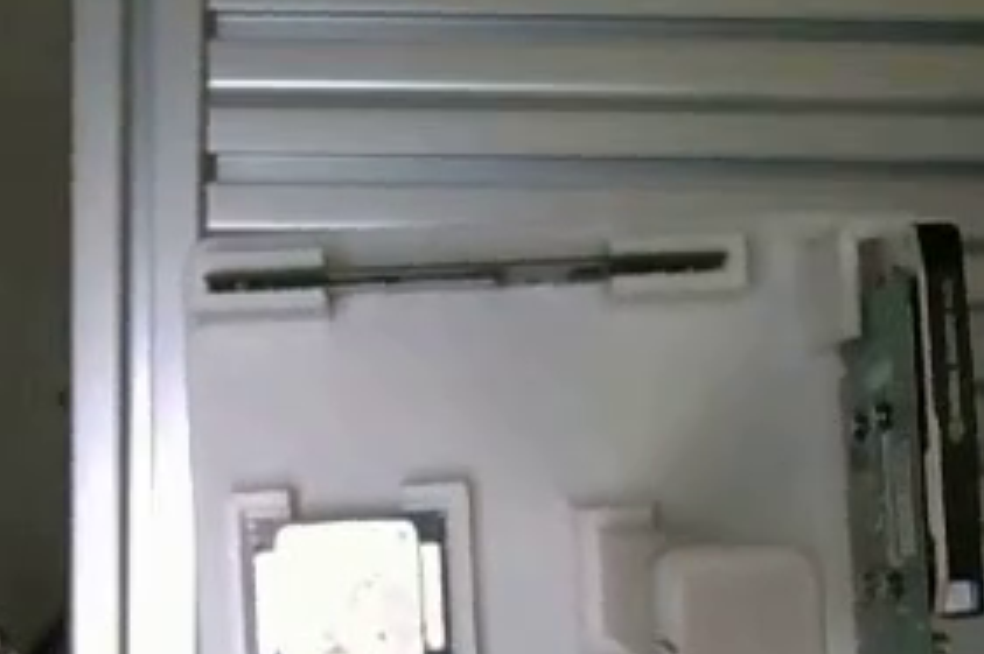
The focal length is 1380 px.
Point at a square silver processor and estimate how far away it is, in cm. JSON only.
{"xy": [344, 592], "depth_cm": 36.5}
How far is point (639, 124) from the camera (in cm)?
38.8
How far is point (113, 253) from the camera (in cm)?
38.5
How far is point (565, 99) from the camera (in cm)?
38.8
